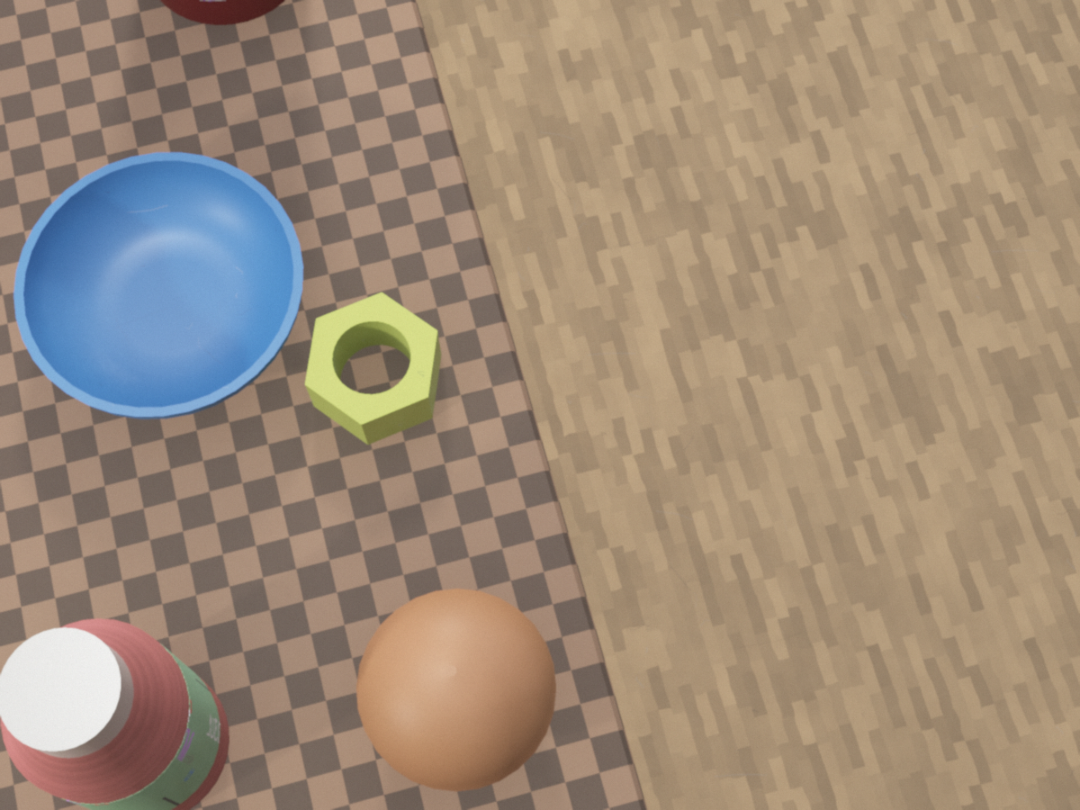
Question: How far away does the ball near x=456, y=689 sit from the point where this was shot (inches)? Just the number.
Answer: 17.0

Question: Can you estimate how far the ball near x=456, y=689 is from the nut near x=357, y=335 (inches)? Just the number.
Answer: 5.2

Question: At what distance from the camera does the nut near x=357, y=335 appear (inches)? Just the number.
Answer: 20.2

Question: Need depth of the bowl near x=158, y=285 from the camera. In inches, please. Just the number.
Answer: 20.8

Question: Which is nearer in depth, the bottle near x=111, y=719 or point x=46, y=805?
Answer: bottle near x=111, y=719

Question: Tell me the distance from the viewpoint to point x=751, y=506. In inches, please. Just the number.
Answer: 47.1

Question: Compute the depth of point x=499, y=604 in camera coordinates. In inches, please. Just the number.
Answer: 17.9

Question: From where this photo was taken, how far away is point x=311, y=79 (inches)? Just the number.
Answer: 22.0

